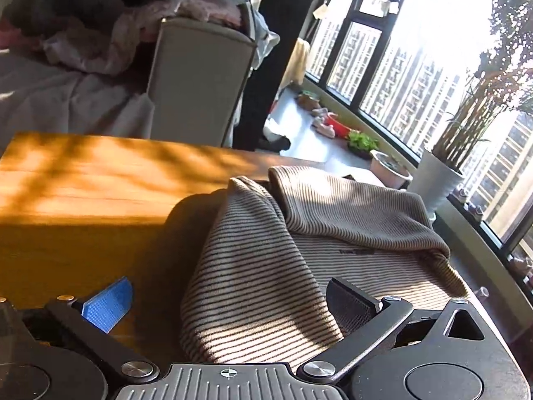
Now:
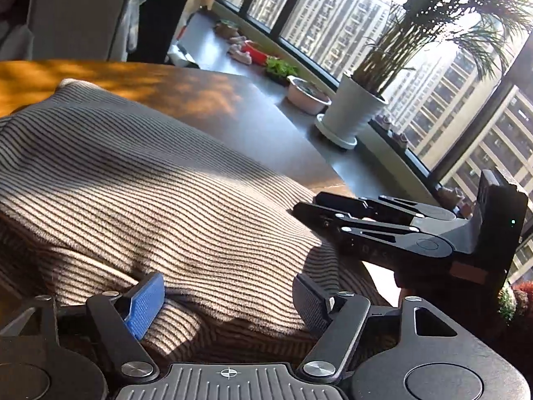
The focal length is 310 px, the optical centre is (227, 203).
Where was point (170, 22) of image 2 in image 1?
[267, 97]
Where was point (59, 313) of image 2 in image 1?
on the gripper
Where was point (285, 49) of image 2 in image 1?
[365, 121]
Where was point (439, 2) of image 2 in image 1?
[508, 69]
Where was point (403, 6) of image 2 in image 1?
[476, 76]
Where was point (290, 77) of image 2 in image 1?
[372, 152]
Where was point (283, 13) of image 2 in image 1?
[361, 84]
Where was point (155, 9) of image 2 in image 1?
[254, 84]
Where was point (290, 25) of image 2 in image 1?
[366, 94]
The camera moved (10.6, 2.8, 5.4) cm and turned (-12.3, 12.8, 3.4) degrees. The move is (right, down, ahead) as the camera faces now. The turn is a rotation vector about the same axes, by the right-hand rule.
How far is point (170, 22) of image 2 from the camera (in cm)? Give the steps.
Same point in image 1: (267, 97)
Lens distortion: too large to triangulate
Depth by eye ≈ 117.1 cm
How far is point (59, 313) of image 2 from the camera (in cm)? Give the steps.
Same point in image 1: it moves with the camera, so can't triangulate
Depth by eye ≈ 8.3 cm
